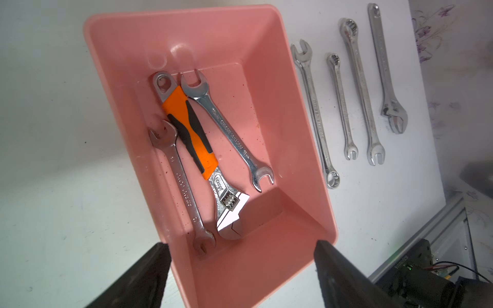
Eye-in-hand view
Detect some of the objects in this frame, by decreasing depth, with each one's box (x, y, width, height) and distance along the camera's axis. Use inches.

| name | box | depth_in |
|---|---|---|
| silver open-end wrench | [368, 3, 40, 131] | 14.4 |
| silver open-end wrench | [327, 53, 31, 107] | 12.5 |
| silver open-end wrench | [340, 18, 45, 148] | 12.4 |
| silver open-end wrench | [291, 39, 49, 150] | 10.9 |
| pink plastic bin | [84, 5, 253, 302] | 8.5 |
| silver adjustable wrench | [153, 71, 96, 169] | 8.5 |
| silver open-end wrench | [181, 70, 93, 122] | 8.2 |
| silver open-end wrench | [149, 120, 67, 135] | 7.5 |

